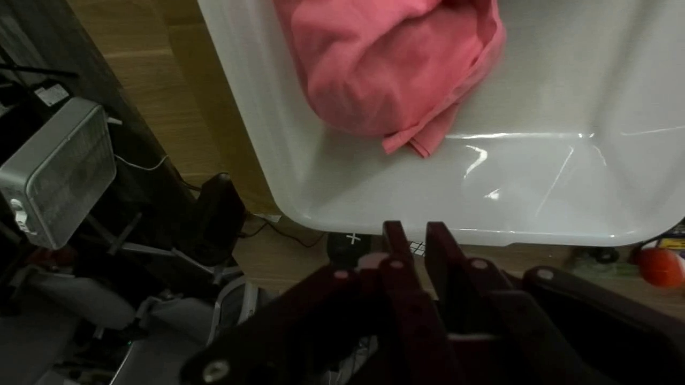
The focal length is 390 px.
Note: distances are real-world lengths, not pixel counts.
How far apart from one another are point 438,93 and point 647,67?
0.454 ft

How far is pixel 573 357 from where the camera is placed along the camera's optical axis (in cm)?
7.9

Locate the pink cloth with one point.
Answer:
[374, 81]

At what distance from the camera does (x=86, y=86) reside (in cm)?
170.3

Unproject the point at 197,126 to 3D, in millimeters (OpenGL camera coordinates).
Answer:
(-281, 131, -754)

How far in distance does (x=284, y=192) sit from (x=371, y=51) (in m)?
0.12

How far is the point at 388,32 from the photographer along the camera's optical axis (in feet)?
0.75

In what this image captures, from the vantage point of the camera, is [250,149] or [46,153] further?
[46,153]

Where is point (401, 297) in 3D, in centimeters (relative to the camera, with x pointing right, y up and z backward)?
(1.5, -2.7, -10.2)

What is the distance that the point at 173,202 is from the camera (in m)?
2.22

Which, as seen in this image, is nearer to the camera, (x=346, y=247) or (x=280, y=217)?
(x=346, y=247)

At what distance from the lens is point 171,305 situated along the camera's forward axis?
2086 millimetres

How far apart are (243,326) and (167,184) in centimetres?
221.5

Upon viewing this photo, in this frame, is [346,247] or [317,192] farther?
[346,247]

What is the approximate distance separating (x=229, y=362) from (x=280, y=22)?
0.20 metres

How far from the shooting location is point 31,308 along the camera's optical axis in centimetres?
213.1

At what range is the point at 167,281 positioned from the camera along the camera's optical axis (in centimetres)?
270.4

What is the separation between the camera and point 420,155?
33.0 cm
